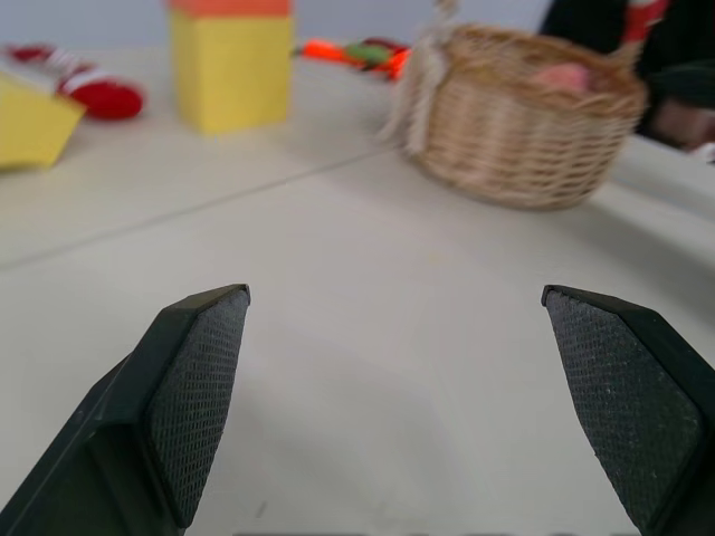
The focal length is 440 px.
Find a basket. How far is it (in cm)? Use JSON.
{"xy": [525, 124], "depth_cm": 32.8}
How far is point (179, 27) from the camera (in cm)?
36.5
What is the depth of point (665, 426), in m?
0.063
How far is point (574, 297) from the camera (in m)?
0.092
